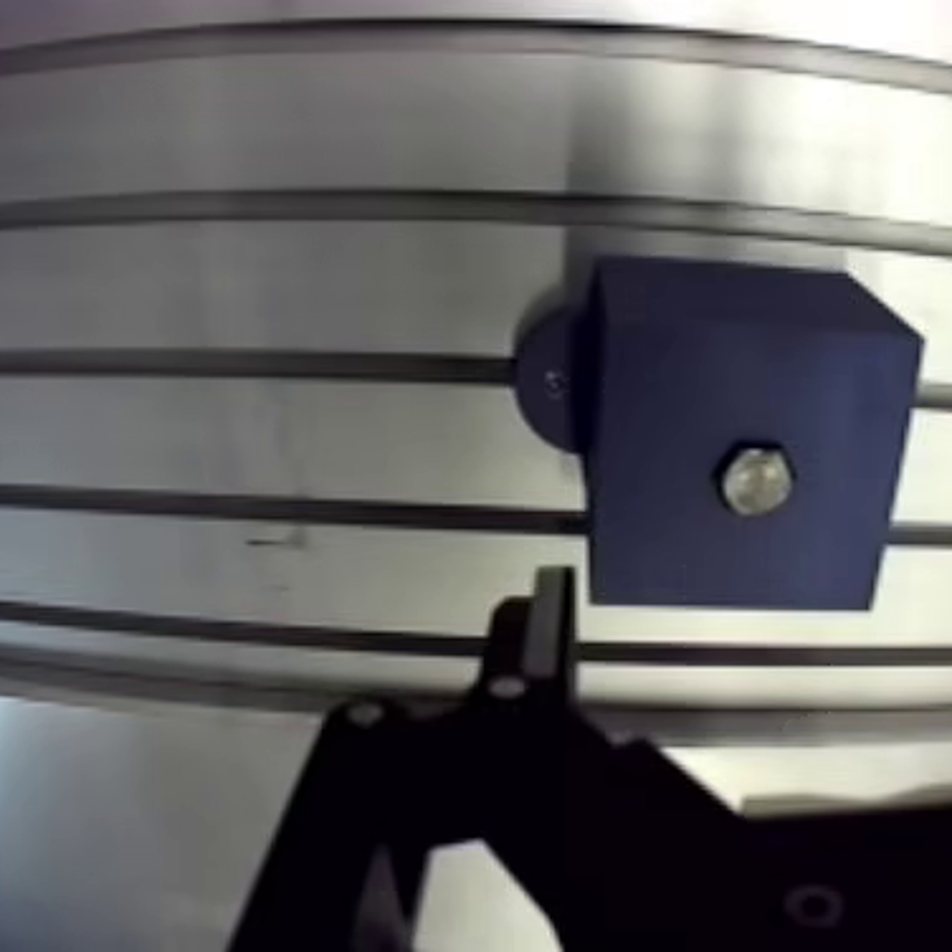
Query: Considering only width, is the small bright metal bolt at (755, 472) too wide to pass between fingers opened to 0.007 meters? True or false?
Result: true
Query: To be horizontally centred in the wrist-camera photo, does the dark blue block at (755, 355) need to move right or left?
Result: left
